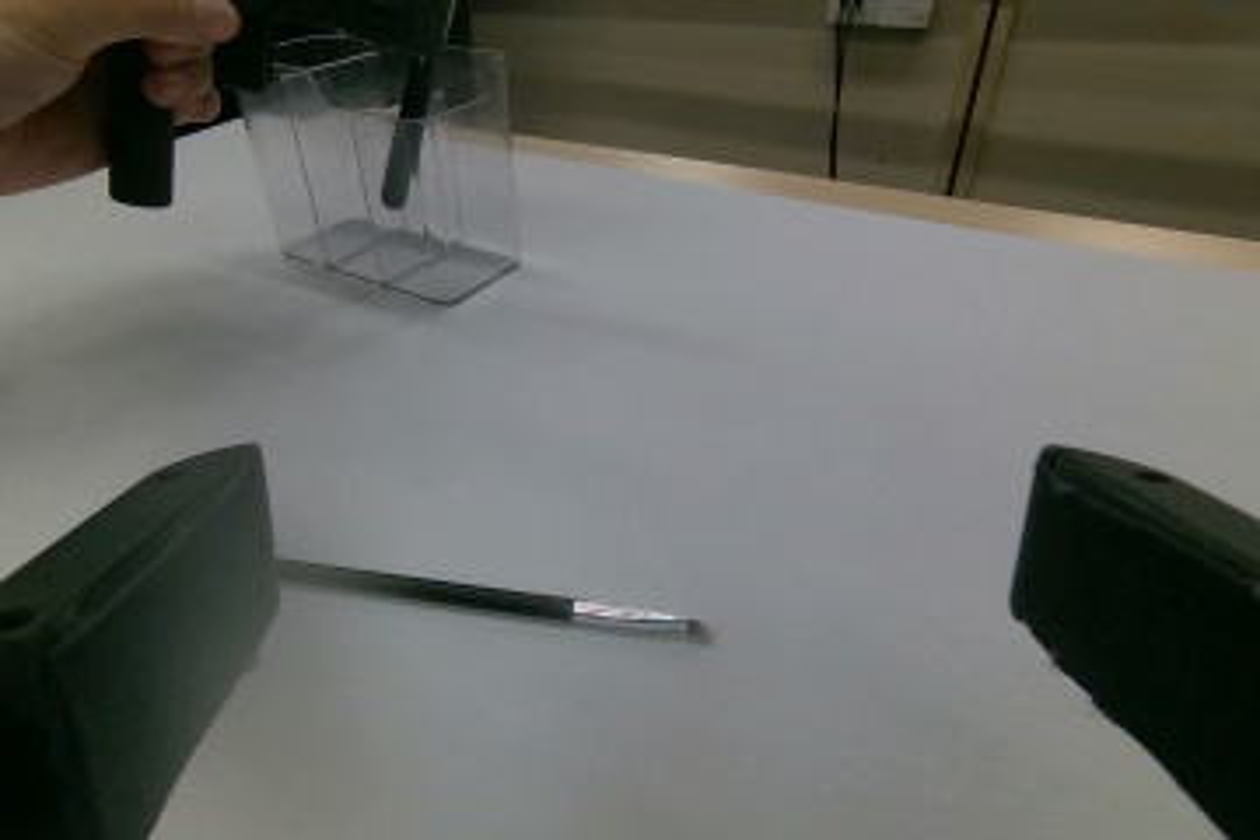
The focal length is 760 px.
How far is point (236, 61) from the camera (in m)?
0.28
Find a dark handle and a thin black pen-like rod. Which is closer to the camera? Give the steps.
Dark handle: at (138, 124), depth: about 28.2 cm
Thin black pen-like rod: at (446, 593), depth: about 21.5 cm
Comparison: 21.5 < 28.2
Closer: thin black pen-like rod
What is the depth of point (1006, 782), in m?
0.16
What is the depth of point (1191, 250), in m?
0.40
